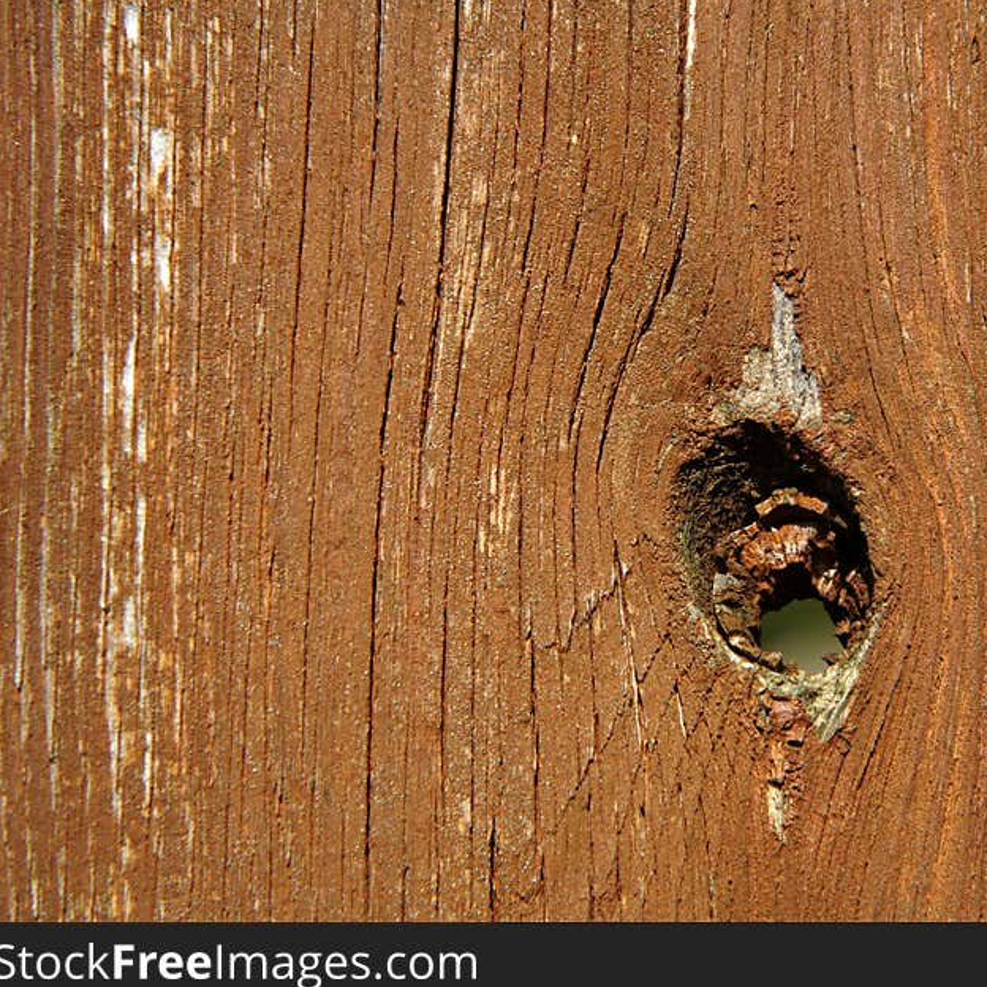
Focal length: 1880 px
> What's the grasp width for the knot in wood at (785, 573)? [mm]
Probably around 17 millimetres.
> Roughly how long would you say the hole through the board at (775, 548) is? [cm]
Around 2.8 centimetres, longest side.
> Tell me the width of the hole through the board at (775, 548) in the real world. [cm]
About 1.9 centimetres.
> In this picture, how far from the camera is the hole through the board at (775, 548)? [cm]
Estimated at 20.2 centimetres.
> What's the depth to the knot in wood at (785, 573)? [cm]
The depth is 20.2 centimetres.
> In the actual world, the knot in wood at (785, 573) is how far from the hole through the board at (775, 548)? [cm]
It comes to 0.3 centimetres.
